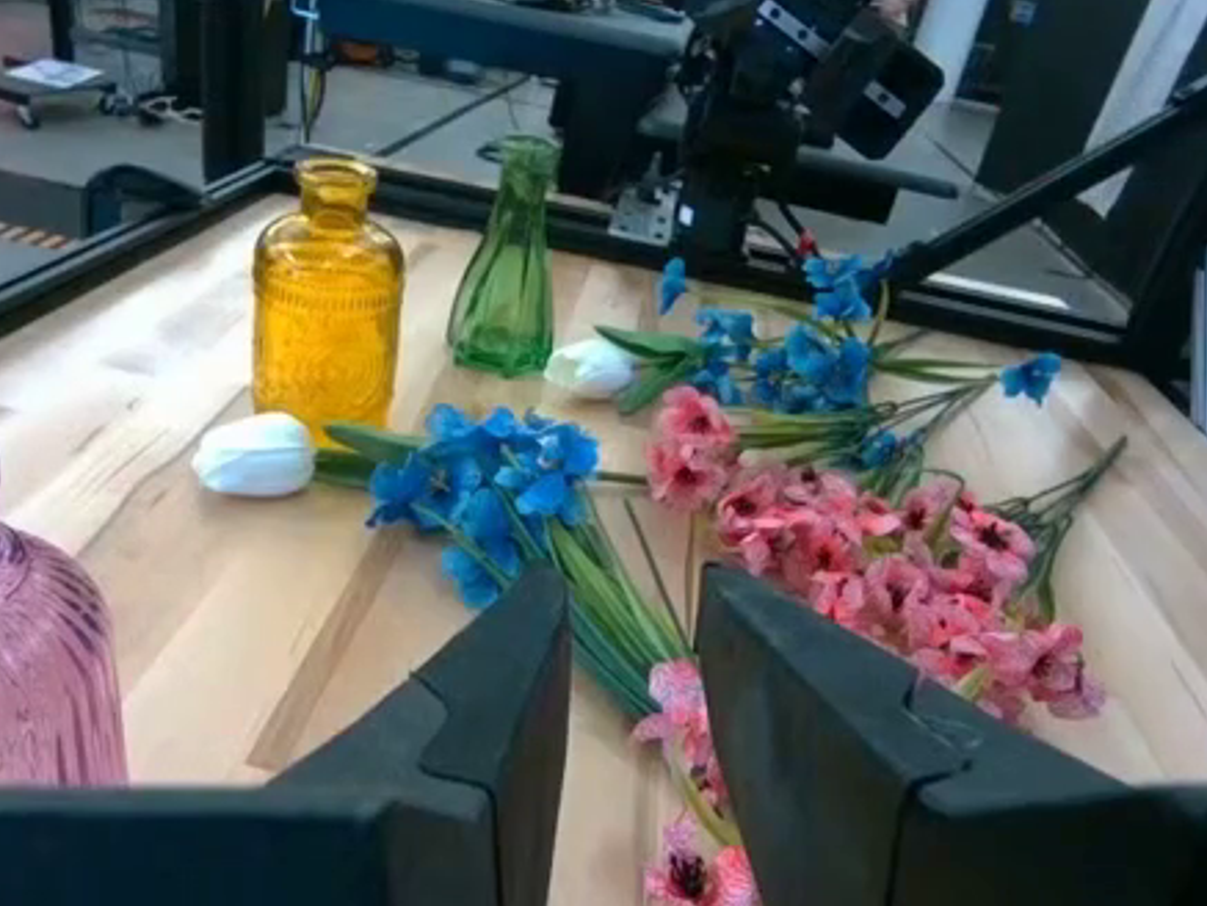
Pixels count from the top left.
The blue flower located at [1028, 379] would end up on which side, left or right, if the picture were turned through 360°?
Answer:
Right.
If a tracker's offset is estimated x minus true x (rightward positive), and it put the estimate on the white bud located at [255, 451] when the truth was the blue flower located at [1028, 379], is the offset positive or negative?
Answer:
Negative.
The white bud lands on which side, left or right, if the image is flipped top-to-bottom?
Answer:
Left.
